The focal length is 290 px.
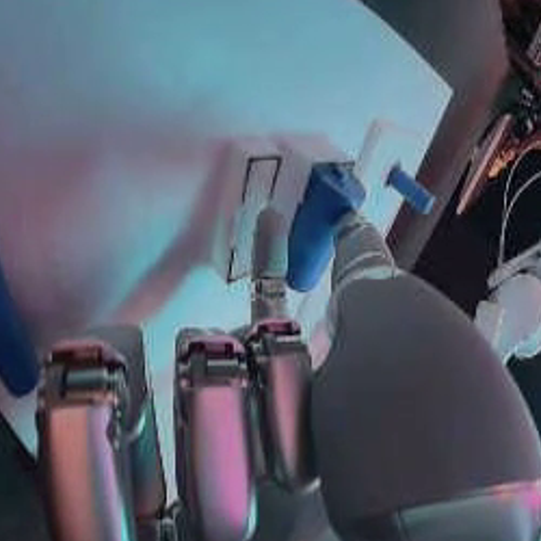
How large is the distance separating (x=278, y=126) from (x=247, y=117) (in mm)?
19

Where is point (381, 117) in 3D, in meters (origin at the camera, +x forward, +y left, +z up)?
(0.189, -0.077, 0.089)

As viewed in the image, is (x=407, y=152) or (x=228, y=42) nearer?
(x=228, y=42)

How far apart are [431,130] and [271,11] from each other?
25.1cm

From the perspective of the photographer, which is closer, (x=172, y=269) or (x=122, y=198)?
(x=122, y=198)

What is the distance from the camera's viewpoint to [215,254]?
14.6 cm

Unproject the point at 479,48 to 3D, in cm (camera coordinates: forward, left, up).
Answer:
(25.3, -23.5, 22.0)

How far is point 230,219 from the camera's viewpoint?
0.131 meters

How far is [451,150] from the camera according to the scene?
1.252 ft

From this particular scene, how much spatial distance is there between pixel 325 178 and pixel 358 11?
0.073 metres

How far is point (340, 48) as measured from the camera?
12.9 cm

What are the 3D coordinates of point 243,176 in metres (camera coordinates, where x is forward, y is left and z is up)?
(0.118, 0.011, 0.031)

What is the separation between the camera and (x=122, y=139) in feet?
0.285

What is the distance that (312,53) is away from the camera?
0.120 metres

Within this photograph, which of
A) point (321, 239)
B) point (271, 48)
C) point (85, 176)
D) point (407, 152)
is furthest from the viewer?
point (407, 152)

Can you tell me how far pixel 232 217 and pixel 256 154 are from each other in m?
0.026

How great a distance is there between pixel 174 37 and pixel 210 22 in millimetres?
13

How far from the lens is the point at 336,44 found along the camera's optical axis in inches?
4.97

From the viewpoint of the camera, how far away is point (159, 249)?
120 millimetres

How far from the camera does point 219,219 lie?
13.7 centimetres

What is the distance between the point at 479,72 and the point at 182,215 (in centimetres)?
40.3

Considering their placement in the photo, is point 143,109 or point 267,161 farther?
point 267,161

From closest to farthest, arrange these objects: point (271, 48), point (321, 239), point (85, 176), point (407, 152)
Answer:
point (85, 176)
point (271, 48)
point (321, 239)
point (407, 152)
